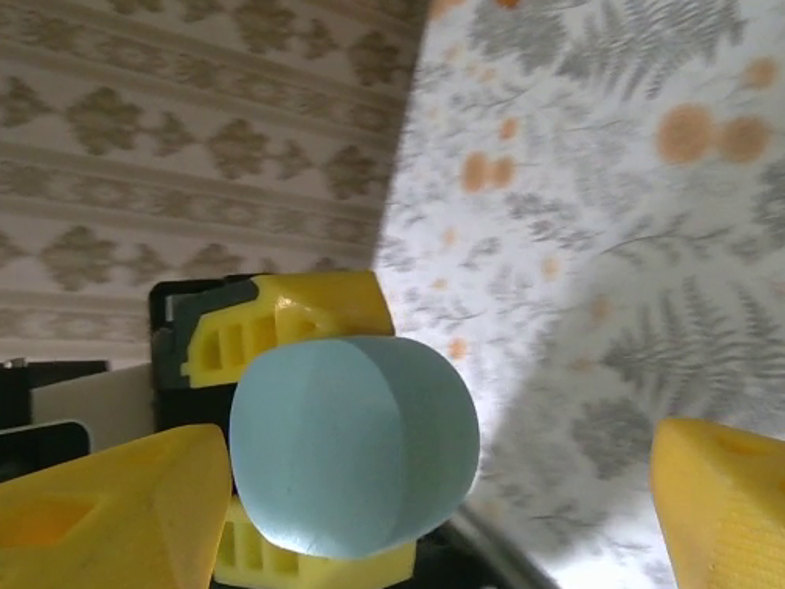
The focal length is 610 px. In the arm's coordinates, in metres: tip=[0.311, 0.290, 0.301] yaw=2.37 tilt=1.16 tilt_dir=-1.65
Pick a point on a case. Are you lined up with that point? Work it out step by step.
Case: at (351, 444)
Where the gripper would land if lowered straight down: right of the picture
Offset right in the picture ≈ -0.022 m
Offset up in the picture ≈ 0.001 m
Picture right, in the arm's axes = (cos(yaw), sin(yaw)) = (cos(2.37), sin(2.37)) = (-0.717, 0.697)
Picture up, in the arm's axes = (-sin(yaw), cos(yaw)) = (-0.697, -0.717)
Move = offset right * picture right + offset up * picture up = -0.022 * (-0.717, 0.697) + 0.001 * (-0.697, -0.717) = (0.015, -0.016) m
New position = tip + move = (0.311, 0.290) + (0.015, -0.016) = (0.326, 0.274) m
Length of the move = sqrt(0.015^2 + (-0.016)^2) = 0.022 m
Lined up (within 0.02 m)? 0.022 >= 0.02, so no
